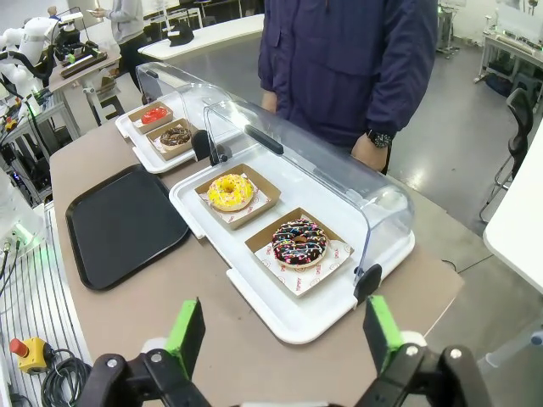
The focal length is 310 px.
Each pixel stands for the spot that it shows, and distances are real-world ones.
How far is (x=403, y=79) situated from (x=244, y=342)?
23.36 inches

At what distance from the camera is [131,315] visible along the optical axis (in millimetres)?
481

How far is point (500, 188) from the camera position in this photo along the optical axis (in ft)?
5.321

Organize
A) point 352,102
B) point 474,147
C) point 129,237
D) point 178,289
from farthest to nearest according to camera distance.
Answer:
point 474,147 → point 352,102 → point 129,237 → point 178,289

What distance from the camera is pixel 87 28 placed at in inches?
115.14

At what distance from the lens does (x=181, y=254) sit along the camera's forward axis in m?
0.565

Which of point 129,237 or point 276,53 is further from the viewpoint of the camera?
point 276,53

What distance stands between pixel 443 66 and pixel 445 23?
96.5 centimetres

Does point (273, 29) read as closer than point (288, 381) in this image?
No

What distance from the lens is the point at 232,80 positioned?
251.1 centimetres

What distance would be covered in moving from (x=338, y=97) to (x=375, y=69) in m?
0.118

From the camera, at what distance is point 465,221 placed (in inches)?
59.64

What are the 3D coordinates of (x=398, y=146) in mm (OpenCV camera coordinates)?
(905, -455, 2039)

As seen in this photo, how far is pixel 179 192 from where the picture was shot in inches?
26.05

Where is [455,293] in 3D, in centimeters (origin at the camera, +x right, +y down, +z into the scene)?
(31.4, 14.4, 44.6)

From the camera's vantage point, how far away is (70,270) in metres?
0.559

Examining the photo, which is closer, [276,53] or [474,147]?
[276,53]

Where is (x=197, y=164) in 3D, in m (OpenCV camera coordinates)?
(-0.191, -0.117, 0.761)

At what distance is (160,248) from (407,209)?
455mm

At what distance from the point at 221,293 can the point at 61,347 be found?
0.500m

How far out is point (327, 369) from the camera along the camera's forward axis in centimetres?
39.2

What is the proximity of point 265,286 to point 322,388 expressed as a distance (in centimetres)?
19.2

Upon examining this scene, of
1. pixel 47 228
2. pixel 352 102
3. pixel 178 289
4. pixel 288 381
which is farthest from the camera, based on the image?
pixel 47 228
